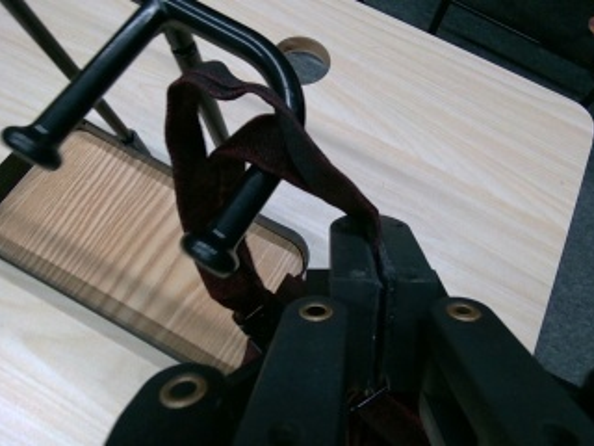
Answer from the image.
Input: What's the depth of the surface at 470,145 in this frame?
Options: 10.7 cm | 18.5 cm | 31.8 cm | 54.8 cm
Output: 31.8 cm
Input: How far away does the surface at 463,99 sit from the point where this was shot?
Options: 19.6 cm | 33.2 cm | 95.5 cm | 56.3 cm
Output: 33.2 cm
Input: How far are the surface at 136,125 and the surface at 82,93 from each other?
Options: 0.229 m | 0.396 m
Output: 0.229 m
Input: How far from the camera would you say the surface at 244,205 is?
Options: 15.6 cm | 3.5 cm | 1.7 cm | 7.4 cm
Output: 7.4 cm
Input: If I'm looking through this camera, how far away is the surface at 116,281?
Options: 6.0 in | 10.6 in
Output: 10.6 in
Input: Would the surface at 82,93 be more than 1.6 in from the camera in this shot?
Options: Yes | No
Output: Yes
